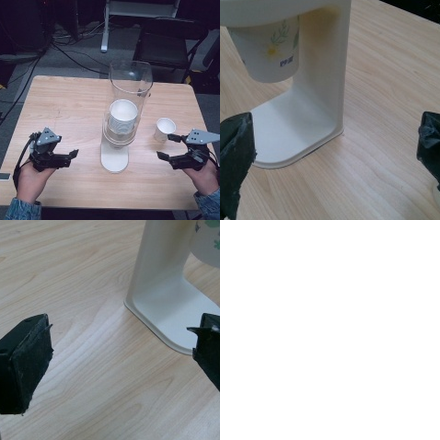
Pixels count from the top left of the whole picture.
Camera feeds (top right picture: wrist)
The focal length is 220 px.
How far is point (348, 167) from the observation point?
26.0cm

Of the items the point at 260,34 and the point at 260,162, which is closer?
the point at 260,34

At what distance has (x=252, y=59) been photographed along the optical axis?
0.605 ft

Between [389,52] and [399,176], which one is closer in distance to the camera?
[399,176]

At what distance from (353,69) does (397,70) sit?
75mm

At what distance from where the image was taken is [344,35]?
194mm

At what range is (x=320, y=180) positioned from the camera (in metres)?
0.249

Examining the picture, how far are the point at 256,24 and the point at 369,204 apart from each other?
199mm

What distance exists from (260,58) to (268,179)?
0.455 feet

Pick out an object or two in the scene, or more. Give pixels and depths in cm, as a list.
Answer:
- lowest flowered cup (269,51): 17.8 cm

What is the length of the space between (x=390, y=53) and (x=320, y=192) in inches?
11.54

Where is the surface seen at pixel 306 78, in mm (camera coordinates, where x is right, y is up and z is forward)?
(-30, 40, 279)

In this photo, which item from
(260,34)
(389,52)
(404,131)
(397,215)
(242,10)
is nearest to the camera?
(242,10)

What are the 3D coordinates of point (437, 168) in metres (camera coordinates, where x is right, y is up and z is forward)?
(0.040, -0.022, 0.087)

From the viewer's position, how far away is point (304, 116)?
0.298 m

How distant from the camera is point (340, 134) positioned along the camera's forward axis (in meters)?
0.292

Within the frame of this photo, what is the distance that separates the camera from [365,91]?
0.350m

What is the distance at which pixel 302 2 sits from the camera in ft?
0.479
